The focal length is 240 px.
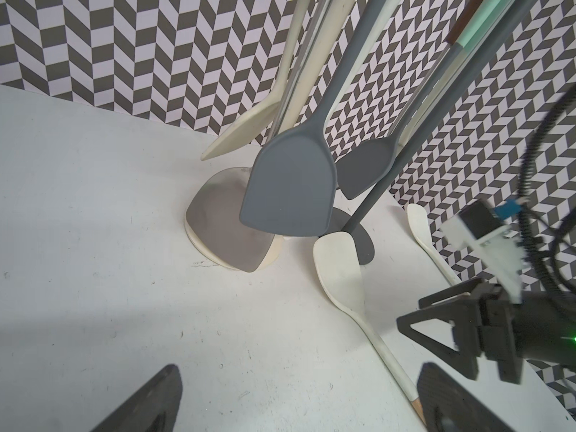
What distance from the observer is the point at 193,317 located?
23.8 cm

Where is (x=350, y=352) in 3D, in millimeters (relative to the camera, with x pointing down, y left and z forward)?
(163, -79, 297)

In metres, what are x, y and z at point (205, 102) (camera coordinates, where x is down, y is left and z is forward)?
(-0.191, 0.150, 0.452)

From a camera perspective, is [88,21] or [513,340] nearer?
[513,340]

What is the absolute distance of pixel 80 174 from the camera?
0.289 m

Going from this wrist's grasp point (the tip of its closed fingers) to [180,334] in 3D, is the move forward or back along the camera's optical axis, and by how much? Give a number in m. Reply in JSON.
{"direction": "forward", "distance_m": 0.130}

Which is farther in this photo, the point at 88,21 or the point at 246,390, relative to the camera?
the point at 88,21

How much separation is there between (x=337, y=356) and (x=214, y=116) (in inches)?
17.19

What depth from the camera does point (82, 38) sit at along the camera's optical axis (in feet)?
1.097

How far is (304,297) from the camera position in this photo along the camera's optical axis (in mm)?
323

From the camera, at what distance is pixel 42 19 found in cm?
31.1

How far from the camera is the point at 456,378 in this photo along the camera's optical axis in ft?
1.138

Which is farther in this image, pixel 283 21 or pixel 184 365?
pixel 283 21

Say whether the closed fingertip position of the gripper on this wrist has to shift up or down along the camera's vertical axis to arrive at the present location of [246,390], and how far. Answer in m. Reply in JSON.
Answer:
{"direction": "down", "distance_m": 0.096}

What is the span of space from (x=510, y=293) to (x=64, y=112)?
0.573 m

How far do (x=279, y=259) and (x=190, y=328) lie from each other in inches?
6.03

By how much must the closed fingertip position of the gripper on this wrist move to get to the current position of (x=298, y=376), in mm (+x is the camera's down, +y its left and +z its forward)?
(104, -12, 156)

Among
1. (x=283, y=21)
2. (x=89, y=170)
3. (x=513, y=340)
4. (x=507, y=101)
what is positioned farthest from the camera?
(x=507, y=101)

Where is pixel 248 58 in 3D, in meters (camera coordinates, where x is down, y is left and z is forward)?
(-0.254, 0.068, 0.434)

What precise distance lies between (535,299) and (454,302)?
0.204 feet

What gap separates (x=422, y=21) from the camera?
540mm

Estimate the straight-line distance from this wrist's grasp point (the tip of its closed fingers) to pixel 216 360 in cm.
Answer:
16.2

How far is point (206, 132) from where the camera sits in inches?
19.31

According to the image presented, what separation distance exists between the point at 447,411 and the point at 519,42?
0.817 m

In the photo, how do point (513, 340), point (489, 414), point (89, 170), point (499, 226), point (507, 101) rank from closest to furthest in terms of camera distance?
point (489, 414)
point (513, 340)
point (499, 226)
point (89, 170)
point (507, 101)

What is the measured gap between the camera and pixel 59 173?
0.278m

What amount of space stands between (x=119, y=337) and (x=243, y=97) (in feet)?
1.381
